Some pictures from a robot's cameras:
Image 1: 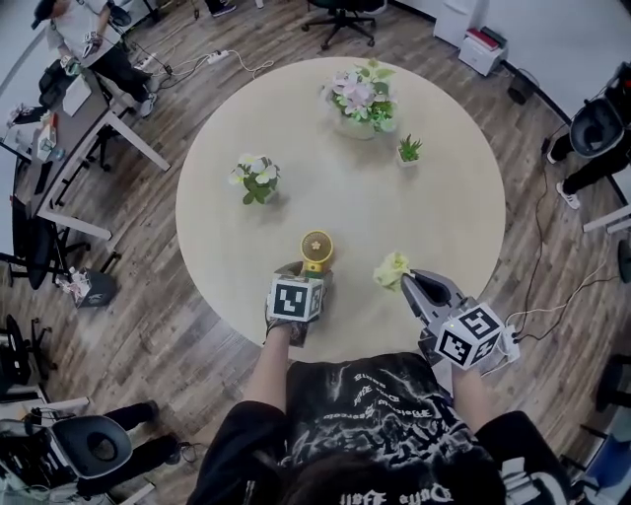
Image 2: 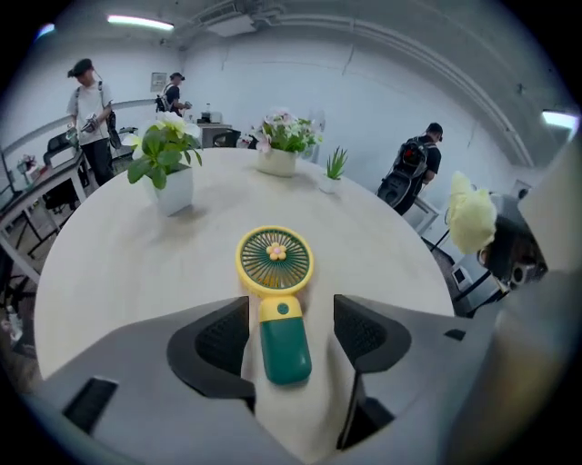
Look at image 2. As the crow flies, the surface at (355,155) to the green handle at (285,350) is 107.8 inches.
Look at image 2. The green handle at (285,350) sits 2.9 inches from the camera.
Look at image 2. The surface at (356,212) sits 14.1 inches from the camera.
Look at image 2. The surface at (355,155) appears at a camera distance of 83.5 inches.
